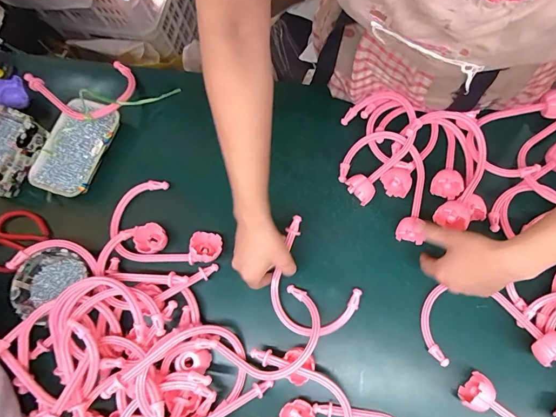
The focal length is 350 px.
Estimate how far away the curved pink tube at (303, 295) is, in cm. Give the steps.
Edge pixels: (285, 230), (354, 313)
Real size ≈ 16.5 cm
Apparent size = √((354 - 285)² + (313 - 230)²) = 108 px
Depth = focal length × real size / apparent size = 350 × 16.5 / 108 = 53.5 cm
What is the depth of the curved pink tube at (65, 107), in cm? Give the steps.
Edge pixels: (29, 87), (133, 74)
Real size ≈ 19.2 cm
Apparent size = √((133 - 29)² + (87 - 74)²) = 105 px
Depth = focal length × real size / apparent size = 350 × 19.2 / 105 = 64.0 cm
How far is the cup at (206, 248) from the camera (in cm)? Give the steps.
Edge pixels: (188, 246), (222, 246)
Real size ≈ 5.4 cm
Apparent size = 222 - 188 = 34 px
Depth = focal length × real size / apparent size = 350 × 5.4 / 34 = 55.6 cm
